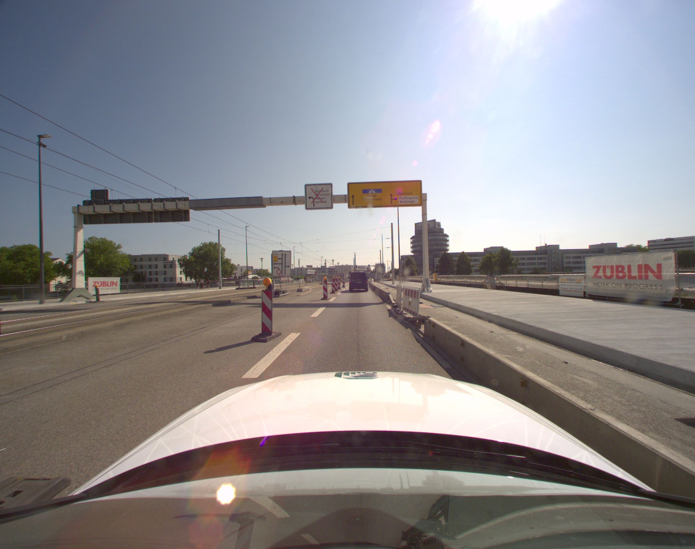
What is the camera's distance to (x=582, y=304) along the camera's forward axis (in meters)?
9.61

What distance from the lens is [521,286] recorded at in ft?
56.1

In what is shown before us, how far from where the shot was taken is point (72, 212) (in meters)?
21.2

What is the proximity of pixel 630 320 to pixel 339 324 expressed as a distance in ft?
25.1

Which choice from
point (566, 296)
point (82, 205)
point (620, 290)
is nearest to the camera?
point (620, 290)

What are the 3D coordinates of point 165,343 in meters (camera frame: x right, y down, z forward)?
(-4.24, 1.59, 5.90)

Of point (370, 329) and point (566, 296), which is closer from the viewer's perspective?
point (370, 329)

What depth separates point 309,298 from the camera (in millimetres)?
17568

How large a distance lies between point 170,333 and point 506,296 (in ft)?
47.5

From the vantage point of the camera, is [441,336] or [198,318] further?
[198,318]

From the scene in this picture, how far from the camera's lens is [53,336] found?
6062 millimetres

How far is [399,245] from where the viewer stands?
114ft

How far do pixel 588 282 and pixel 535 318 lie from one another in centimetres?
722

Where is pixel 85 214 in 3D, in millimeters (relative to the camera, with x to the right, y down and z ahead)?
(-22190, -4852, 21657)

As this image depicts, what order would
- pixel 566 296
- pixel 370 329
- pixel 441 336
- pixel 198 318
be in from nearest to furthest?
pixel 441 336 < pixel 370 329 < pixel 198 318 < pixel 566 296

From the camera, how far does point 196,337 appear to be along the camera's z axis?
6498 millimetres

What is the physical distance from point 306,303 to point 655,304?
14.4 meters

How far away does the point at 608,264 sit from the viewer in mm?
10969

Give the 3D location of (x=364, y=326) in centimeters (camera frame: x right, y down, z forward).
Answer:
(35, 154, 760)

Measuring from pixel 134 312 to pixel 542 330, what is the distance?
1384cm

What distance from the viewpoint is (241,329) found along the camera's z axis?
24.1ft

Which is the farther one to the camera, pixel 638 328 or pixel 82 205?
pixel 82 205

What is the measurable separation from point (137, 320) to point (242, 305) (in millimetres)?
5131
